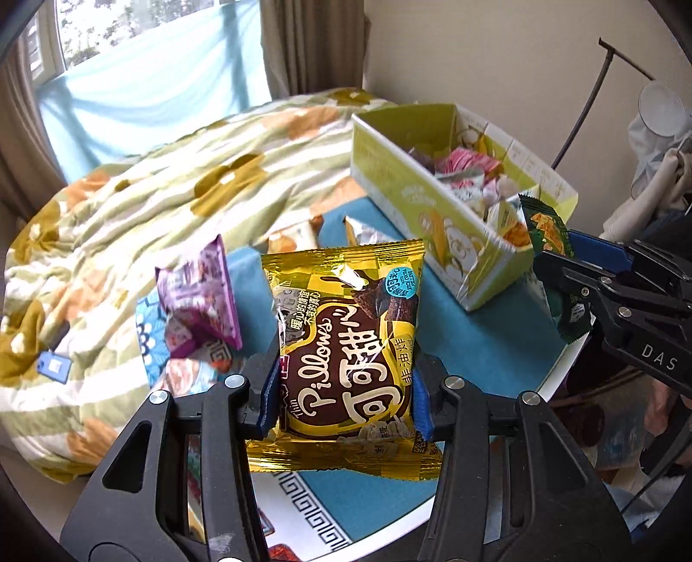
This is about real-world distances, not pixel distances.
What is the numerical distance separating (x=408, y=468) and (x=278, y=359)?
6.9 centimetres

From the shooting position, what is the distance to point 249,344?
28.4 centimetres

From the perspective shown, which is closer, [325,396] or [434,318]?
[325,396]

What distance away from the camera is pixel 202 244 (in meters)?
0.578

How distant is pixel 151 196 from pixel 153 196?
0.010m

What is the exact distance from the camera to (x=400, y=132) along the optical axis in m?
0.407

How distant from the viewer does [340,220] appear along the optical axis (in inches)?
15.58

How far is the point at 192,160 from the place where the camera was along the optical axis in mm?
755

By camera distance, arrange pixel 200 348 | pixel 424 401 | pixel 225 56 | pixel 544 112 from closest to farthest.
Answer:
pixel 424 401, pixel 200 348, pixel 544 112, pixel 225 56

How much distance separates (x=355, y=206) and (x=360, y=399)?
1.182ft

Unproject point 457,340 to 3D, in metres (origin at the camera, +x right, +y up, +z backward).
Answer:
(0.133, -0.090, -0.288)

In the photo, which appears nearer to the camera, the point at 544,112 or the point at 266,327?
the point at 266,327

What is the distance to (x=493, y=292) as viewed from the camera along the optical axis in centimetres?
27.9

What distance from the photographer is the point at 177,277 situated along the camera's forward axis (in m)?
0.244

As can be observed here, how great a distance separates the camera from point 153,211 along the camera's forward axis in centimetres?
64.3

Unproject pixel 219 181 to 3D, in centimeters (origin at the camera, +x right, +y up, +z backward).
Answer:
(-37.5, 24.7, -69.9)

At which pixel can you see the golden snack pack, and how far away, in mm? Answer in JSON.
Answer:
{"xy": [346, 346], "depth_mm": 93}

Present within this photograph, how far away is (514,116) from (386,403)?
101.4 cm
